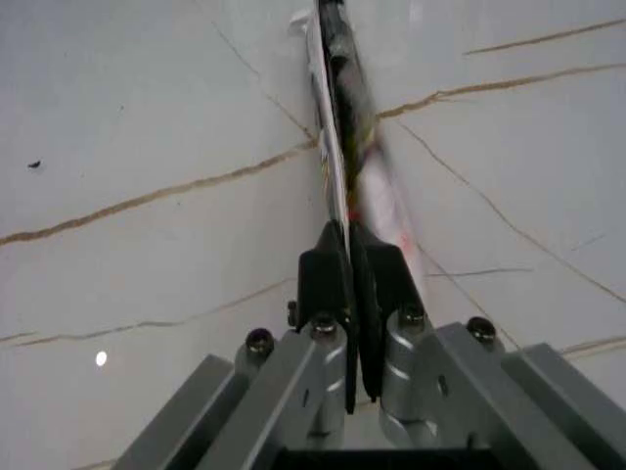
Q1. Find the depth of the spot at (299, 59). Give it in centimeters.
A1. 22.5 cm.

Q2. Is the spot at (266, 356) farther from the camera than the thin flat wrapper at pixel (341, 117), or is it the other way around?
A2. The thin flat wrapper at pixel (341, 117).

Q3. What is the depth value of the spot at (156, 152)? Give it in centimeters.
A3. 19.4 cm.

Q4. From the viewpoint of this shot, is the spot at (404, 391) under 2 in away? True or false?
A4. False.

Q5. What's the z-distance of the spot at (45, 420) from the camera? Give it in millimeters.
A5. 126 mm.

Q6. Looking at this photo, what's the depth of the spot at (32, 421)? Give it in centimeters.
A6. 12.7 cm.

